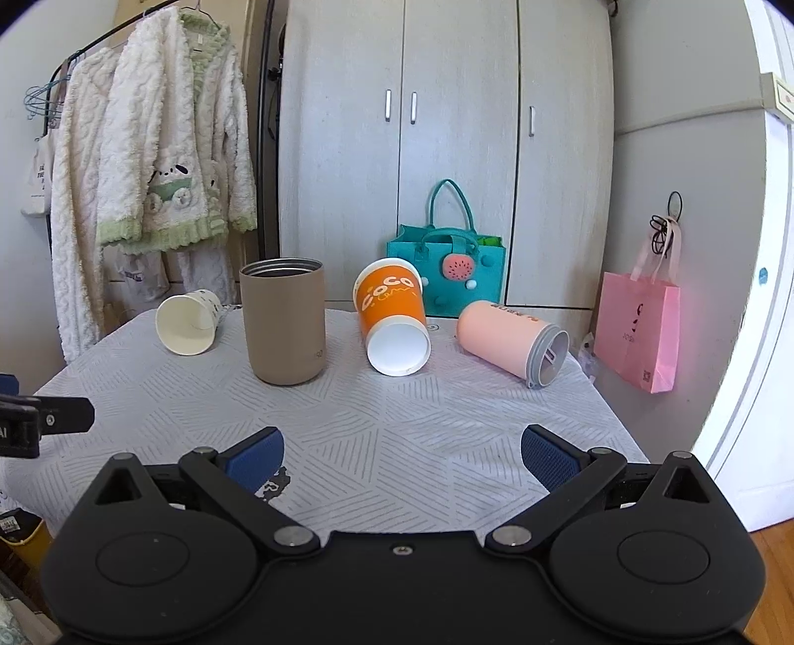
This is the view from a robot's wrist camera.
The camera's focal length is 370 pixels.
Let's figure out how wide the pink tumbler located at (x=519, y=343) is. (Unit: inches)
2.3 in
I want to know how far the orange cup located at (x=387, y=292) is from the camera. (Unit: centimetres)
36.9 cm
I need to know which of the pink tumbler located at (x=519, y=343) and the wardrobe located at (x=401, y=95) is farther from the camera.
The wardrobe
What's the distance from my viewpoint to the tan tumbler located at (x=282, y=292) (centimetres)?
28.3 cm
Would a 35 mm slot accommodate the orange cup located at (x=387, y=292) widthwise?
No
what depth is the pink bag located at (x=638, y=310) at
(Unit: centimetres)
83.2 cm
